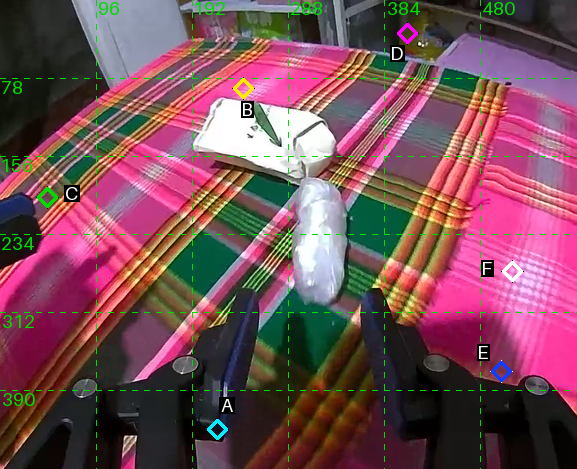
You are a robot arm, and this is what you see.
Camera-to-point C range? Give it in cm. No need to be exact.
~29 cm
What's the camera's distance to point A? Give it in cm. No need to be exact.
~7 cm
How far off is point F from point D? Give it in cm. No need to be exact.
~112 cm
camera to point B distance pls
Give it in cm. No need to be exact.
~33 cm
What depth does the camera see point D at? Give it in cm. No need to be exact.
~98 cm
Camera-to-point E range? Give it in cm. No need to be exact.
~13 cm
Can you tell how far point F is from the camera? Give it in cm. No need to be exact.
~16 cm
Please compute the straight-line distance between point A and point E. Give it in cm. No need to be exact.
~13 cm
